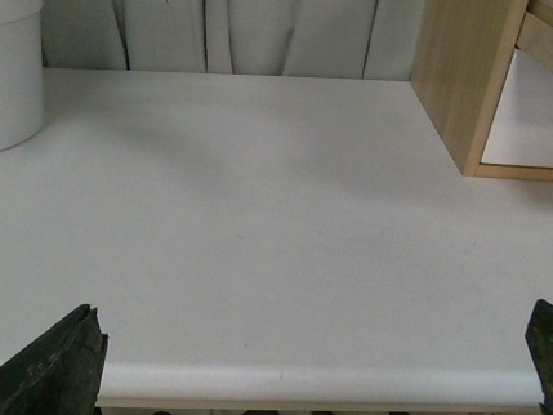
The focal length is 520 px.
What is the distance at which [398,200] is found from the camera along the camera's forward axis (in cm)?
42.8

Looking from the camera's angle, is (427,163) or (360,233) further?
(427,163)

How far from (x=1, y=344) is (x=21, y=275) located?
0.199 ft

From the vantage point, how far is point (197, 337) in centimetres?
28.6

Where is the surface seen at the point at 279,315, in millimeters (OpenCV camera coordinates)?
(1, 64, 305)

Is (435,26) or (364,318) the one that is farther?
(435,26)

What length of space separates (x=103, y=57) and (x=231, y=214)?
38.4 cm

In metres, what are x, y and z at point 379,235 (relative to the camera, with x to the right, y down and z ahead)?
(0.076, 0.021, 0.382)

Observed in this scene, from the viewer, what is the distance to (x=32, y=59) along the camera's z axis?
0.461m

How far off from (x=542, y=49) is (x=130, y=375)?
0.342m

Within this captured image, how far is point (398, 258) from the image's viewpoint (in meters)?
0.359

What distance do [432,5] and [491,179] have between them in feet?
0.788

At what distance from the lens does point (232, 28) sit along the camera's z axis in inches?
25.31

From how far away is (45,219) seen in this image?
1.246ft

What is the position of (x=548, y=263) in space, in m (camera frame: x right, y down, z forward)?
(0.189, 0.039, 0.362)

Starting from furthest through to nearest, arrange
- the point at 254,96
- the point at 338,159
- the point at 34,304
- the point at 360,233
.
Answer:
the point at 254,96, the point at 338,159, the point at 360,233, the point at 34,304

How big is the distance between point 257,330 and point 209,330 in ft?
0.089

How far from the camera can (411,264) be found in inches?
13.88

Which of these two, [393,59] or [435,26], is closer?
[435,26]

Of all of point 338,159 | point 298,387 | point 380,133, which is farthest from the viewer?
point 380,133

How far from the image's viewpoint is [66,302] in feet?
1.002

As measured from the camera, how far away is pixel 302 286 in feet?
1.076

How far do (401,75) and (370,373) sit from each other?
497 millimetres
